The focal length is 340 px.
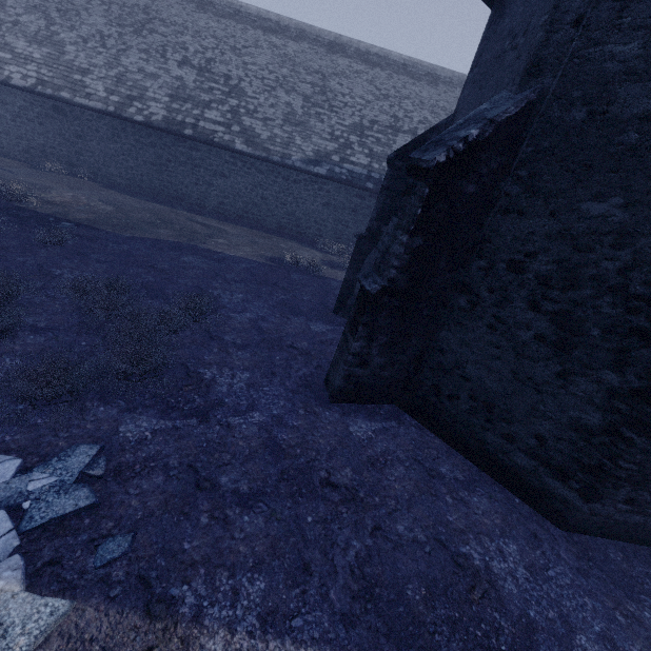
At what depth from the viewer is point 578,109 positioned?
3932 mm

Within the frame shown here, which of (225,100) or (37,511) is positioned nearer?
(37,511)

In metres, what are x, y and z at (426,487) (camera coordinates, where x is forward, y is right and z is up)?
(4.92, 1.48, -2.38)

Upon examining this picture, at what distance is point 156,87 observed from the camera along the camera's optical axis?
48.1ft

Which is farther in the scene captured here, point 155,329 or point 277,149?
point 277,149

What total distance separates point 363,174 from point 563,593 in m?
14.7

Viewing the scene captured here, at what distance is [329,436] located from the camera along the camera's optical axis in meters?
5.31

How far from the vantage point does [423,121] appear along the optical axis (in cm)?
1655

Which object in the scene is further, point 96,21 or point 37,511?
point 96,21

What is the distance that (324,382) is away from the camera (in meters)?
6.45

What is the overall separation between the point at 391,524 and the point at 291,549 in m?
1.34

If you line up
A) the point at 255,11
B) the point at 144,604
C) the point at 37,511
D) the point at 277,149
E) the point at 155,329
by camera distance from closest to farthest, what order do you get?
the point at 144,604 < the point at 37,511 < the point at 155,329 < the point at 277,149 < the point at 255,11

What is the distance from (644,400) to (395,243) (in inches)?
142

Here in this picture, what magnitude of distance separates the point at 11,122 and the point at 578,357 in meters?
21.5

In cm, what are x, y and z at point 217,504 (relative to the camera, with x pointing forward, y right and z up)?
(393, -126, -209)

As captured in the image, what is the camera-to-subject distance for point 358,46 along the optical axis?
17.6 meters

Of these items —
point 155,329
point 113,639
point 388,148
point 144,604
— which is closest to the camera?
point 113,639

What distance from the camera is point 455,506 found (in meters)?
4.76

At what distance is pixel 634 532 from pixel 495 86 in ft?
22.5

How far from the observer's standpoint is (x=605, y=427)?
14.1ft

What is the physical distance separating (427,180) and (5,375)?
636 cm

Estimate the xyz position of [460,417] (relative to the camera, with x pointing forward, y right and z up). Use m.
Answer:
(5.60, 2.26, -1.54)

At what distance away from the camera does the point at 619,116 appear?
371 cm
